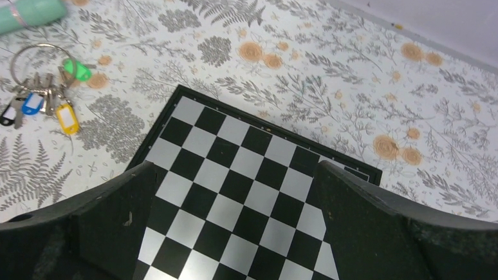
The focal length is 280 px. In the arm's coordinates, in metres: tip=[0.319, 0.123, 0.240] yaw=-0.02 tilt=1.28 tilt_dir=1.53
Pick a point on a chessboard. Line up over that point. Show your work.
Chessboard: pixel (235, 232)
Going straight down, the gripper lands at: (227, 215)
Gap right in the image ≈ 0.009 m
Gap up in the image ≈ -0.020 m
Image right, in the arm's axes = (cos(yaw), sin(yaw)) = (cos(-0.02), sin(-0.02)) = (1.000, -0.020)
Image up, in the arm's axes = (-sin(yaw), cos(yaw)) = (0.020, 1.000)
Move = gap right * image right + gap up * image up = 0.009 * (1.000, -0.020) + (-0.020) * (0.020, 1.000) = (0.009, -0.020) m
New position = tip + move = (0.319, 0.123) + (0.009, -0.020) = (0.328, 0.103) m
Length of the move = sqrt(0.009^2 + (-0.020)^2) = 0.022 m
Lined up before the move (within 0.02 m)? 0.022 >= 0.02, so no
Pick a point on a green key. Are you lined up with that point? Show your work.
Green key: pixel (83, 71)
Going straight down, the gripper lands at: (227, 215)
Gap right in the image ≈ -0.226 m
Gap up in the image ≈ 0.218 m
Image right, in the arm's axes = (cos(yaw), sin(yaw)) = (cos(-0.02), sin(-0.02)) = (1.000, -0.020)
Image up, in the arm's axes = (-sin(yaw), cos(yaw)) = (0.020, 1.000)
Move = gap right * image right + gap up * image up = -0.226 * (1.000, -0.020) + 0.218 * (0.020, 1.000) = (-0.222, 0.223) m
New position = tip + move = (0.319, 0.123) + (-0.222, 0.223) = (0.097, 0.346) m
Length of the move = sqrt((-0.222)^2 + 0.223^2) = 0.315 m
Lined up (within 0.02 m)? 0.315 >= 0.02, so no
